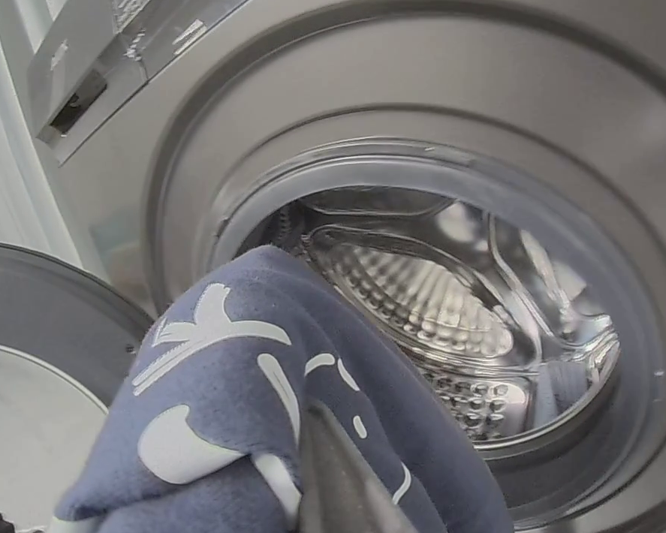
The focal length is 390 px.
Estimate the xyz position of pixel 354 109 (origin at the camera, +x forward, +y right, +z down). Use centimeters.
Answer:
(19.6, 1.3, -8.2)

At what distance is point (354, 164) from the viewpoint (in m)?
0.20

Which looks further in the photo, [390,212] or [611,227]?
[390,212]

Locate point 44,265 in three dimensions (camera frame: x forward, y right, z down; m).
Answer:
(0.288, -0.250, 0.008)

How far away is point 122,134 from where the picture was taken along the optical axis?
0.886 ft

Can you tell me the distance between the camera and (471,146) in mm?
178

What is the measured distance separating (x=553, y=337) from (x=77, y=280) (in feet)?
1.89

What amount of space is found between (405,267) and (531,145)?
1.377 feet

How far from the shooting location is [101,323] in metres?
0.30

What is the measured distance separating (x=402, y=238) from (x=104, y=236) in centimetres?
37.8

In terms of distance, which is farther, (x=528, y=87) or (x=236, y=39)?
(x=236, y=39)

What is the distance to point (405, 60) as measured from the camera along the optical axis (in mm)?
169

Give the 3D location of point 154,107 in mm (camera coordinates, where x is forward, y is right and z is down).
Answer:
(241, -125, -110)

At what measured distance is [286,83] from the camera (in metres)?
0.20

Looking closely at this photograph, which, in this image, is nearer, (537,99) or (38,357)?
(537,99)

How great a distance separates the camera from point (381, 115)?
191mm

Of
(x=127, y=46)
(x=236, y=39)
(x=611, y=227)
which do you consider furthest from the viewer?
(x=127, y=46)

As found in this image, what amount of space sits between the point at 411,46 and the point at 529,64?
0.178 ft

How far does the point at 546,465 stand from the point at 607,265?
0.697ft

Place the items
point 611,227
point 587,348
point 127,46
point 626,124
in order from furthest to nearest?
point 587,348, point 127,46, point 611,227, point 626,124

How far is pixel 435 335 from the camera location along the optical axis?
0.60m

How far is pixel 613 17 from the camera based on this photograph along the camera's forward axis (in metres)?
0.12

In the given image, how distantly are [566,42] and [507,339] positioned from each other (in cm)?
48.7
